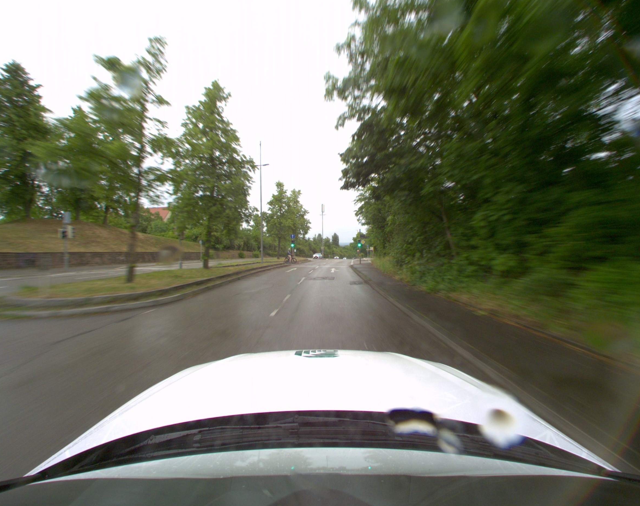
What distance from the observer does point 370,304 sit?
24.0 ft

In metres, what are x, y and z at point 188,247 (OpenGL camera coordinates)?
(-21.14, 0.86, -41.66)

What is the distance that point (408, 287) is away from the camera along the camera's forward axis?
30.9 feet

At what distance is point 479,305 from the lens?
598cm

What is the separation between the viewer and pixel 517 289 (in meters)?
5.34

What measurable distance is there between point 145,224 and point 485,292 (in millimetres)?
67476

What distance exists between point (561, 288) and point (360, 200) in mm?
18597

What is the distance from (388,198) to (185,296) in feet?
32.1

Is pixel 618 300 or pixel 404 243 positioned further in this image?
pixel 404 243

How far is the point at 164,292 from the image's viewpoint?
8.17 metres

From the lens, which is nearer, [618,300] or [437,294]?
[618,300]

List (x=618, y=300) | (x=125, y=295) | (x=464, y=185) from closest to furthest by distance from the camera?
(x=618, y=300) → (x=125, y=295) → (x=464, y=185)

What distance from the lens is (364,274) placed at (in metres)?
15.1

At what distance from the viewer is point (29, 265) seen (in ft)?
61.1

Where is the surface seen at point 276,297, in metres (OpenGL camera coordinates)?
(-1.42, -1.41, -8.60)

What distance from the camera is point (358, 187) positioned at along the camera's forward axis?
1103 cm

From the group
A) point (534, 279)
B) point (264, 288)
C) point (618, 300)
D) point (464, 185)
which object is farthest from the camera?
point (264, 288)

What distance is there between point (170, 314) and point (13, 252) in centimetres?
2315

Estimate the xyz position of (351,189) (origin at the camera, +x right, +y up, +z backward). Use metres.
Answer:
(1.28, 2.60, -10.99)

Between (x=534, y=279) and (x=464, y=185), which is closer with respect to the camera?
(x=534, y=279)

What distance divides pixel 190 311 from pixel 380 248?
68.8 ft

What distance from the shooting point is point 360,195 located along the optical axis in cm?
2314

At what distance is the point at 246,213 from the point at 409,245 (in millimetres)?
9553
